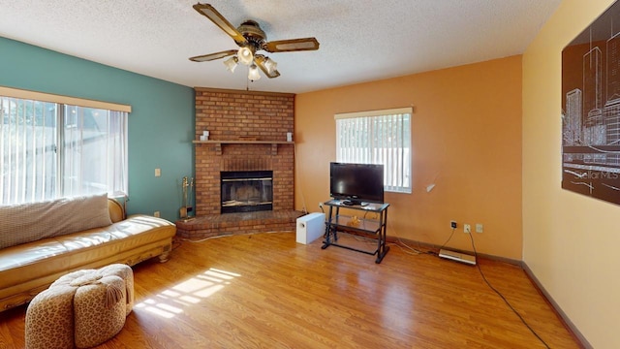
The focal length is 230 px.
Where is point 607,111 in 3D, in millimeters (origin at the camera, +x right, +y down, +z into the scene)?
(1708, -364, 1327)

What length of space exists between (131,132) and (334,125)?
10.2 feet

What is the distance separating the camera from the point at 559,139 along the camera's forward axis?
6.13 ft

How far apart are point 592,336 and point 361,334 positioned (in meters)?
1.46

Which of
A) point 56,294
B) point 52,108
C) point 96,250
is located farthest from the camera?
point 52,108

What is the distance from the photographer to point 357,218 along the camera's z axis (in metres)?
3.53

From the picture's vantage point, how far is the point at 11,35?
7.54 ft

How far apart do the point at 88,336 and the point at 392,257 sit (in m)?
2.96

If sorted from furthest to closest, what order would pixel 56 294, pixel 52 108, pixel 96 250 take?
pixel 52 108, pixel 96 250, pixel 56 294

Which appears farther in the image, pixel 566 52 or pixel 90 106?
pixel 90 106

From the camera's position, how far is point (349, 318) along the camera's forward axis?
188 centimetres

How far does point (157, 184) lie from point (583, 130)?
4786mm

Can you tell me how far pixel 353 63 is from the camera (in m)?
2.95

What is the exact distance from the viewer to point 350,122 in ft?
12.8

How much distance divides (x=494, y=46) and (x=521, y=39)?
0.21m

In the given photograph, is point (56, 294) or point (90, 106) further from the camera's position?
point (90, 106)

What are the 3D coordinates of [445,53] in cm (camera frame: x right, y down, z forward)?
(155, -138, 265)

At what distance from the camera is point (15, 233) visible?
2.21 metres

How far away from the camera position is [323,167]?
4.20 meters

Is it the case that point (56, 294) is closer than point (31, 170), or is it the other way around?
point (56, 294)

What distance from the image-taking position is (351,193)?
11.2ft

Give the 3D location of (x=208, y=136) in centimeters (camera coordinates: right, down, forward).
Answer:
(-181, -68, 413)

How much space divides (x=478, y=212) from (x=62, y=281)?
166 inches
